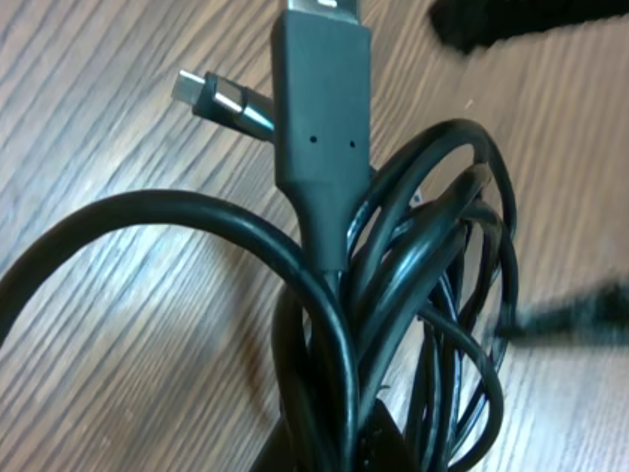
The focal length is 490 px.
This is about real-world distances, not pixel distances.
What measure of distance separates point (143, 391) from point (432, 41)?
0.232 meters

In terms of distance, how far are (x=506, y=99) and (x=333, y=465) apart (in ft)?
0.851

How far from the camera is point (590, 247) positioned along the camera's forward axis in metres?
0.278

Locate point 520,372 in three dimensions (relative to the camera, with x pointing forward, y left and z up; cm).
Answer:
(25.1, -11.0, -7.3)

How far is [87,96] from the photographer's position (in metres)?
0.217

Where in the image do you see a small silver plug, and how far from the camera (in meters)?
(225, 105), 0.123 meters

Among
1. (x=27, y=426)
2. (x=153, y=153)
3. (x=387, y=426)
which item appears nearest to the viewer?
(x=387, y=426)

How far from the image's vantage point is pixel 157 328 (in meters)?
0.208

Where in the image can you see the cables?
(375, 292)

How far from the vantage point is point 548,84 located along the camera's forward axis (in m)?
0.291

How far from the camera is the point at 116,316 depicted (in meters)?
0.205

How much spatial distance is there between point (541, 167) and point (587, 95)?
0.216ft

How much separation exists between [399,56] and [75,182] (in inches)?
6.80

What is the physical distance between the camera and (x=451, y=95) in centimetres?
27.0

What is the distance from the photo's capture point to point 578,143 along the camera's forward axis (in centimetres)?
29.0

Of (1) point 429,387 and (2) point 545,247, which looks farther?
(2) point 545,247

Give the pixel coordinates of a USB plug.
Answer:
(322, 69)

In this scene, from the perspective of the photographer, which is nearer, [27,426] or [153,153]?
[27,426]

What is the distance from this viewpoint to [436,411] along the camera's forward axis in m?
0.144

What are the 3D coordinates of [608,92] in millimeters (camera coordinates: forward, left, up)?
(304, -191, 94)
